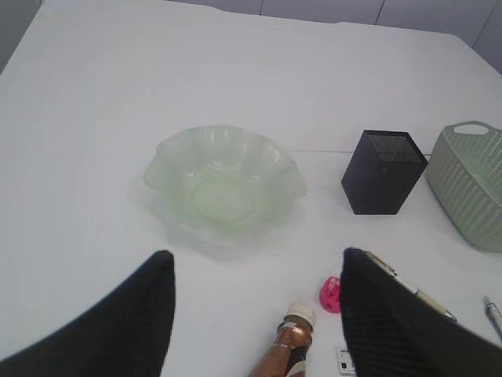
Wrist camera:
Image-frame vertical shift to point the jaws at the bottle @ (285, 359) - Down.
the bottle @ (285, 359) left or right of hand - Right.
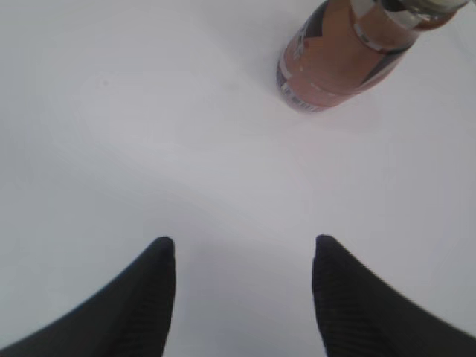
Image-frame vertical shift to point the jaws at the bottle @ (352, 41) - Up.
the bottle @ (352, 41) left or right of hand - Right.
